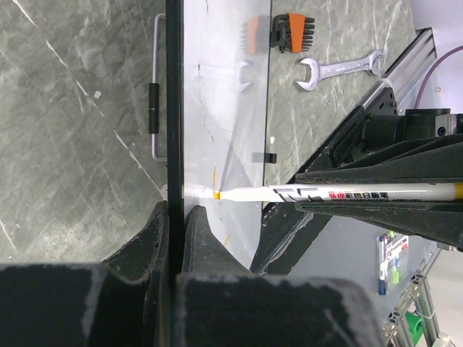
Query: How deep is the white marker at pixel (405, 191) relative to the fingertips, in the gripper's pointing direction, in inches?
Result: 0.4 inches
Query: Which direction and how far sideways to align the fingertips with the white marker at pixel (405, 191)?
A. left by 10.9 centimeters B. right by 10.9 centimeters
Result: B
